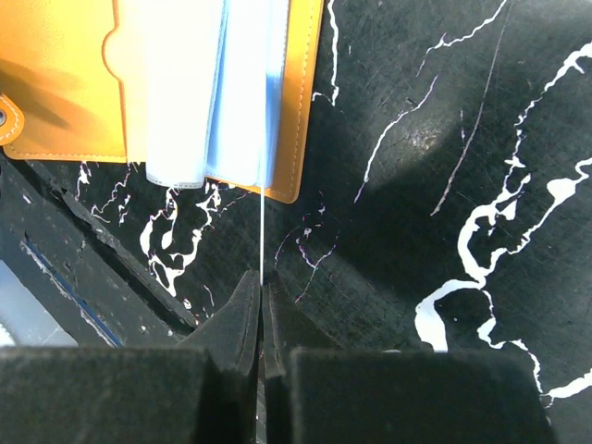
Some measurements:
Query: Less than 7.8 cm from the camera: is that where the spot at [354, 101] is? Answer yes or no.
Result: No
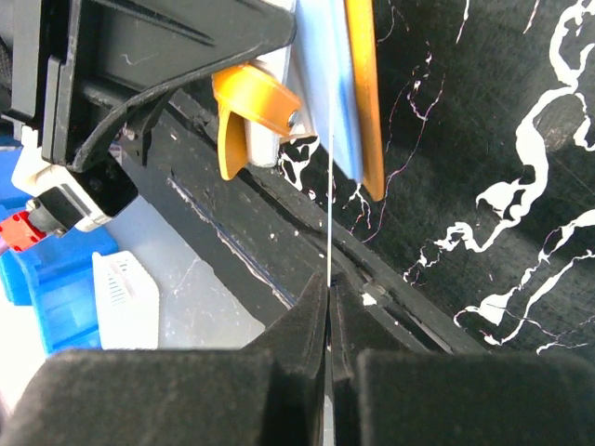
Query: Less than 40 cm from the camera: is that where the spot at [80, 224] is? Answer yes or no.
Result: Yes
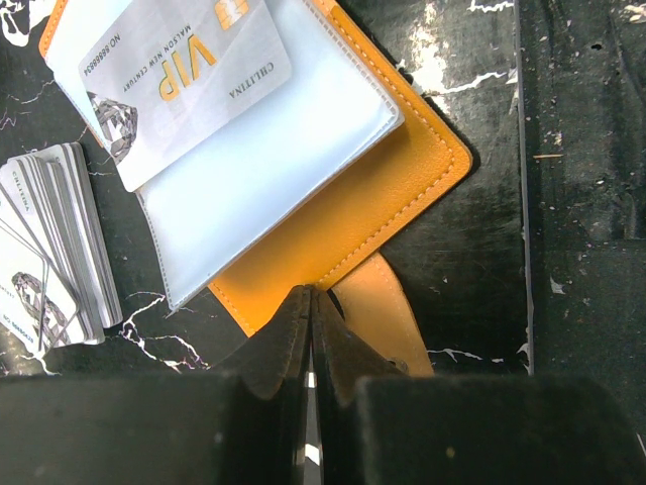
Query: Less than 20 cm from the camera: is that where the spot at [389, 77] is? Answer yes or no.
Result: Yes
